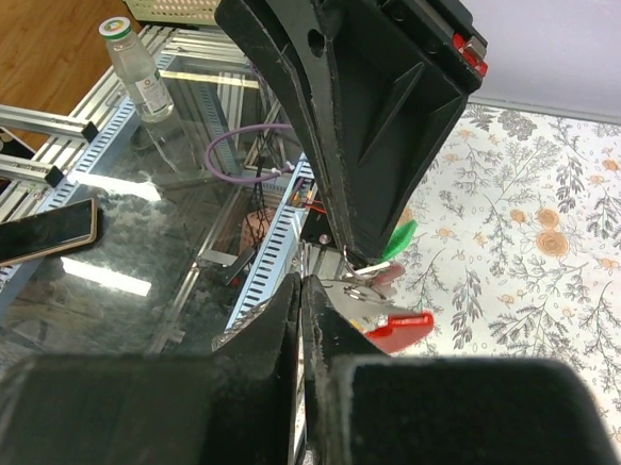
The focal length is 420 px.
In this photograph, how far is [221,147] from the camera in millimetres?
692

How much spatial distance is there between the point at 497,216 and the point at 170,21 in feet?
2.587

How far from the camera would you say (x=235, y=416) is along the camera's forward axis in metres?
0.035

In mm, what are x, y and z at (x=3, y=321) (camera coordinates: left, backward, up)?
(416, -554, -121)

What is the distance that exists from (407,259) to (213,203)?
0.972ft

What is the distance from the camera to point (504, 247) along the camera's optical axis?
0.551 meters

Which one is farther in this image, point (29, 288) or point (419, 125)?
point (29, 288)

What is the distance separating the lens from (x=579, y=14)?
1.963ft

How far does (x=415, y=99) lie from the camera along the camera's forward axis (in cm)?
17.1

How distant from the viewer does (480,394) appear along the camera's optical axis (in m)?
0.033

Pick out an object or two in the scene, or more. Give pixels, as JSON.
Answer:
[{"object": "red tag", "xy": [403, 327]}]

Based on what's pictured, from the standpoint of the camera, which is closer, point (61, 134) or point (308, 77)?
point (308, 77)

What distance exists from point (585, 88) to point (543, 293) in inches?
15.43

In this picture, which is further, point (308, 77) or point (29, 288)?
point (29, 288)

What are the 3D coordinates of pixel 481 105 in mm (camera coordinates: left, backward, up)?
(-285, -691, 211)

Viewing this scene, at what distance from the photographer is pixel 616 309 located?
495 millimetres

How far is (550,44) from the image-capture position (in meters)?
0.645

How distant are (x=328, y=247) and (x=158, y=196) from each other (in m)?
0.284
